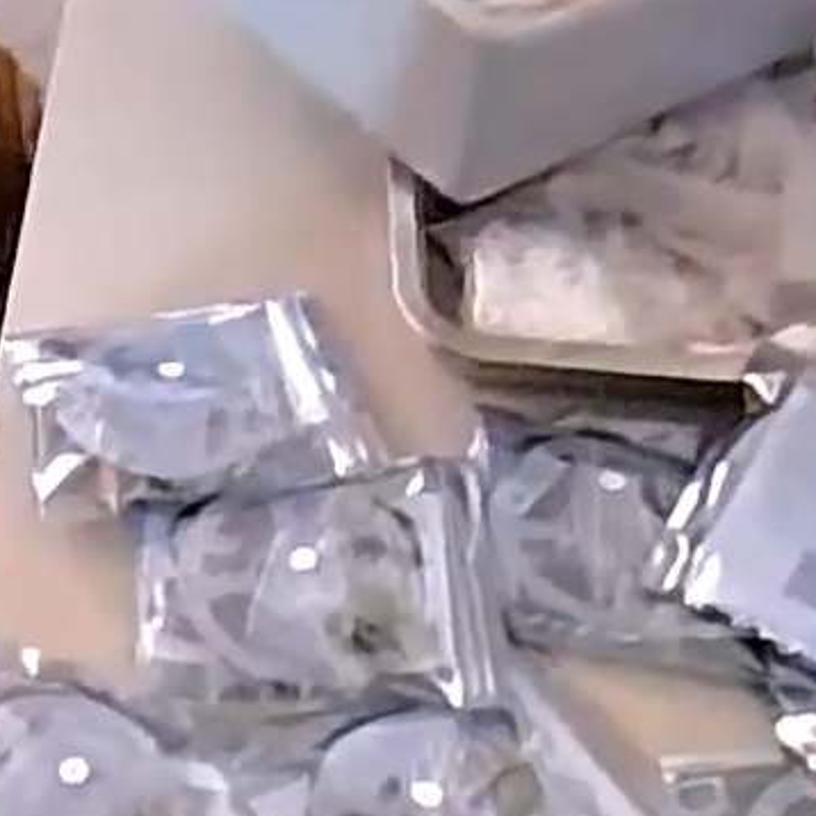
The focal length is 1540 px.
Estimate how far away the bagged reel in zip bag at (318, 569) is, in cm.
63.5
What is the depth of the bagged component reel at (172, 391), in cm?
68.7
